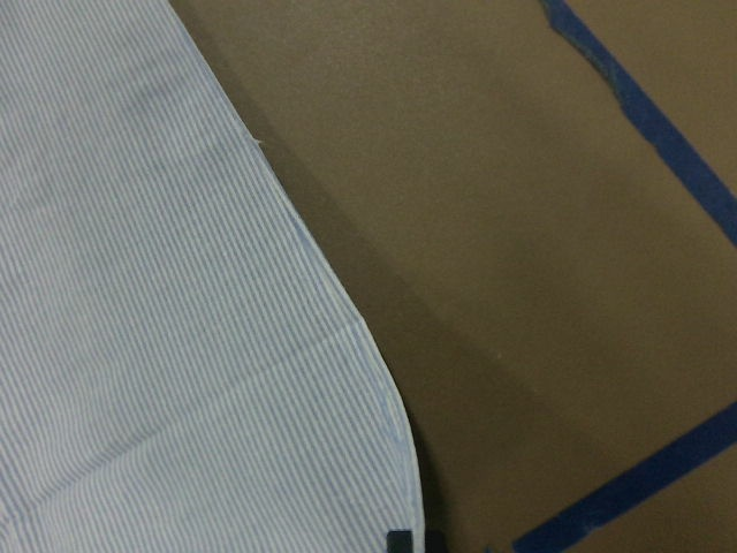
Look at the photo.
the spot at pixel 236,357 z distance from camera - 19.5 centimetres
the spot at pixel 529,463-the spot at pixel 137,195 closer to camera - The spot at pixel 529,463
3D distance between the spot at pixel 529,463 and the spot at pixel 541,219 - 8.2 centimetres
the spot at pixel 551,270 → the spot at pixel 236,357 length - 11.6 centimetres
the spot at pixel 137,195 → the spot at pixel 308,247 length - 7.5 centimetres
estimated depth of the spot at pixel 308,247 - 19.7 centimetres
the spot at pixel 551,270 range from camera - 18.0 centimetres
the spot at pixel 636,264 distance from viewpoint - 17.5 centimetres
